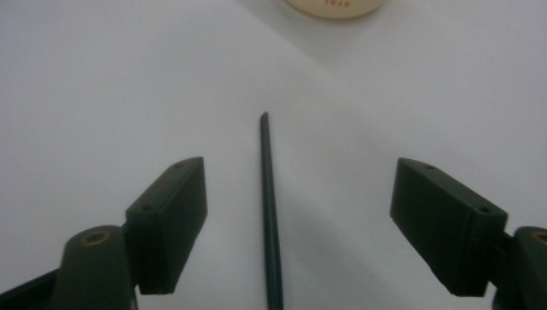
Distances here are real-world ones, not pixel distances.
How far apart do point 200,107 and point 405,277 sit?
15.2 centimetres

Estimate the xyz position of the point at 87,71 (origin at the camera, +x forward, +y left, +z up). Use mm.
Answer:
(189, 126, 57)

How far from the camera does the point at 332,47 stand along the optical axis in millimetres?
208

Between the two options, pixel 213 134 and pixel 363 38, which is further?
pixel 363 38

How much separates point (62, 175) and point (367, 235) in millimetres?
173

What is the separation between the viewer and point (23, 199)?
152 millimetres

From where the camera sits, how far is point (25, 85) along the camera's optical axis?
0.18 meters

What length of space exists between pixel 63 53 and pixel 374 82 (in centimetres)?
21.8

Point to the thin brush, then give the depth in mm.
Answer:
[270, 218], 150 mm

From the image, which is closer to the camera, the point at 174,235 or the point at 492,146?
the point at 174,235

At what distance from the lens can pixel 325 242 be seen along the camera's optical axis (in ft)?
0.48

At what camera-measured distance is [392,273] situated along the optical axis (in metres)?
0.14

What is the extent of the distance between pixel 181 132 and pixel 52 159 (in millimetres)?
75

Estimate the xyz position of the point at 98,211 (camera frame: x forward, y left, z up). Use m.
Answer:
(0.151, 0.094, -0.030)

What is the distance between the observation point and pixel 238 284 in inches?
5.42

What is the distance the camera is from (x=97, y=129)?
171 mm

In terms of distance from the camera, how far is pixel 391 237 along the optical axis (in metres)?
0.15
